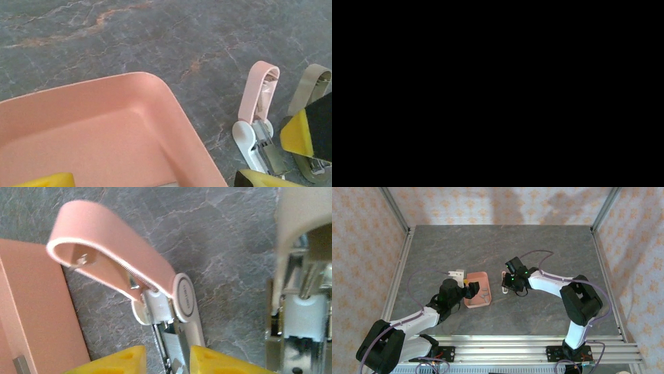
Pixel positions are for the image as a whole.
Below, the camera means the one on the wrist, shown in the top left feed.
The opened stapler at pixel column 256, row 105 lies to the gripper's right.
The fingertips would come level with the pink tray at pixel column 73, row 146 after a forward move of 8.8 cm.
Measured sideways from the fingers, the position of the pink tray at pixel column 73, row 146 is 6.0 cm to the left.
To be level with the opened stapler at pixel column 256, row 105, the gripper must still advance 13.8 cm.
